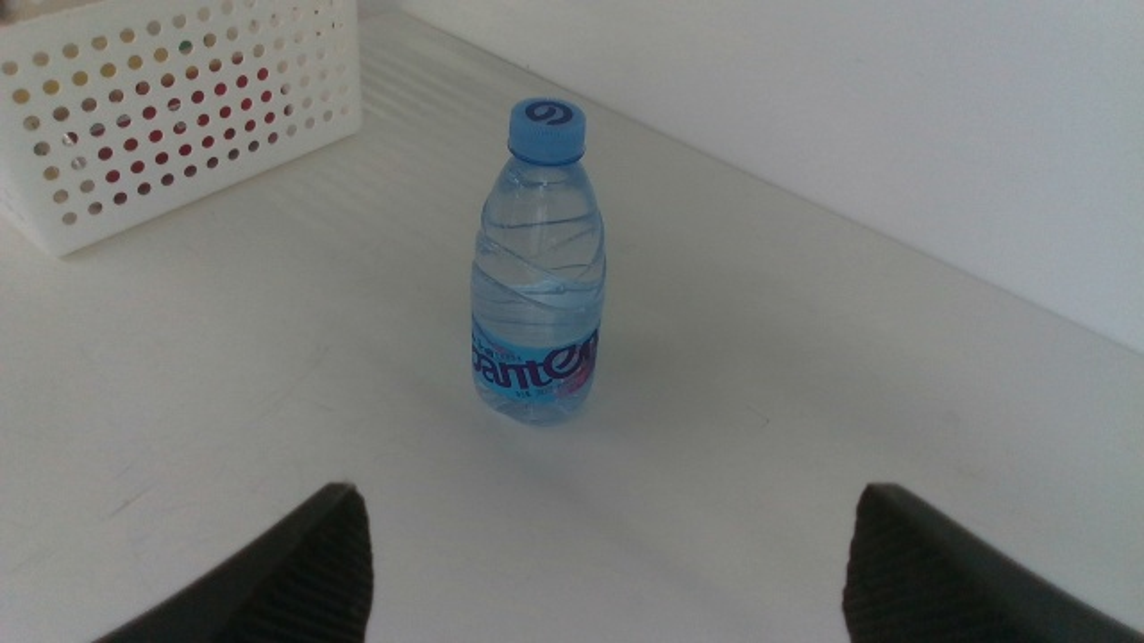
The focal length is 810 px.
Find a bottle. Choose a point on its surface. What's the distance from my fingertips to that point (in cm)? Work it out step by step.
Where the fingertips would meet: pixel (616, 536), depth: about 11.9 cm
Bottle: pixel (538, 261), depth: about 34.5 cm
Forward = object depth - fingertip depth = 34.5 - 11.9 = 22.6 cm
Right of the fingertips: about -2.1 cm
Down from the fingertips: about -5.7 cm
Distance = sqrt(forward^2 + right^2 + down^2) = sqrt(22.6^2 + (-2.1)^2 + (-5.7)^2) = 23.4 cm
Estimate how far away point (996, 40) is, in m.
0.450
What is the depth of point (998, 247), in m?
0.509
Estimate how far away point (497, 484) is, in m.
0.389
